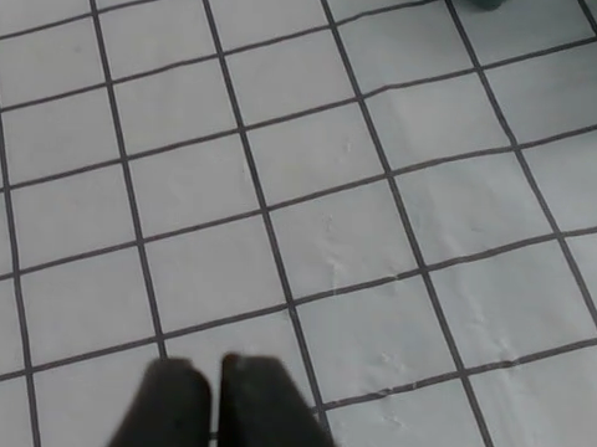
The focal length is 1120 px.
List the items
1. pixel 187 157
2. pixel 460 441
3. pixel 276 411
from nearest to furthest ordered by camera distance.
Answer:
pixel 276 411
pixel 460 441
pixel 187 157

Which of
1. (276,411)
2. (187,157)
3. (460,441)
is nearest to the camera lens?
(276,411)

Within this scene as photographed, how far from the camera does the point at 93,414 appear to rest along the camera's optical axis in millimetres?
380

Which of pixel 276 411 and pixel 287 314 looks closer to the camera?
pixel 276 411

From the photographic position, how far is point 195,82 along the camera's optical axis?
1.466ft

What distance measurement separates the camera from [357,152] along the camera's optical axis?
16.70 inches

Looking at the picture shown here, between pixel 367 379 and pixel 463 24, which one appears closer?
pixel 367 379

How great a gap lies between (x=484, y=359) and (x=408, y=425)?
3.4 cm

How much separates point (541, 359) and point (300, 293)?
0.08m

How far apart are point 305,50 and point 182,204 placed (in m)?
0.08

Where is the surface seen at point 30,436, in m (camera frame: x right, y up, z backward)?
(-0.091, -0.072, -0.378)

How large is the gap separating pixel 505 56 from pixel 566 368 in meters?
0.13

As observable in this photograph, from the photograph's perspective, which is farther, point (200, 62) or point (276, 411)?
point (200, 62)

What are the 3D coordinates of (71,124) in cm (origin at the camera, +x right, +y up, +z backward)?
(-9.1, 3.9, -44.2)

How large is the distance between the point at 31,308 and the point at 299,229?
10.1 centimetres

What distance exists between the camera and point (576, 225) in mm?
403

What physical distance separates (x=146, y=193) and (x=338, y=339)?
0.09m

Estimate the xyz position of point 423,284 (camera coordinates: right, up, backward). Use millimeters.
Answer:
(43, -21, -395)

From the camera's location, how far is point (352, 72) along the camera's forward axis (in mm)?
443

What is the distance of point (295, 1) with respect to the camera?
18.26 inches

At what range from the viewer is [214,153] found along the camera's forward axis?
0.43 metres

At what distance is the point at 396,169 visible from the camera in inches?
16.50

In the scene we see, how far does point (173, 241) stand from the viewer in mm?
411
